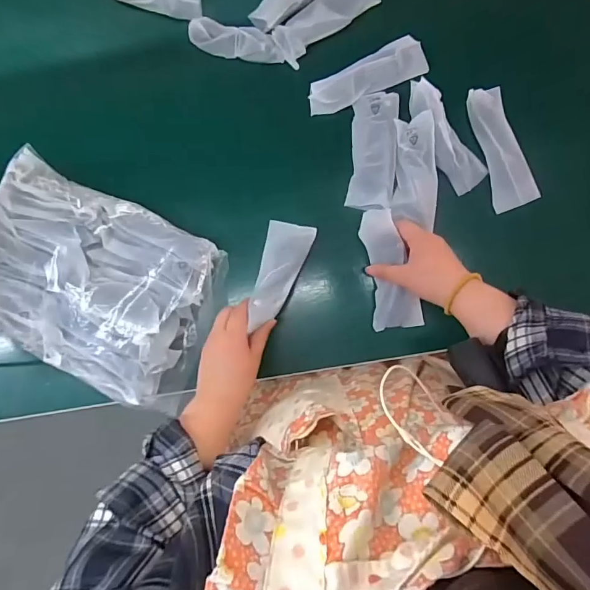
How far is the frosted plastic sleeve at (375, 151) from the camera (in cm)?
51.4
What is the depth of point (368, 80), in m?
0.501
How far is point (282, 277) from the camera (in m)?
0.490
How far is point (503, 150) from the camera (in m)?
0.488
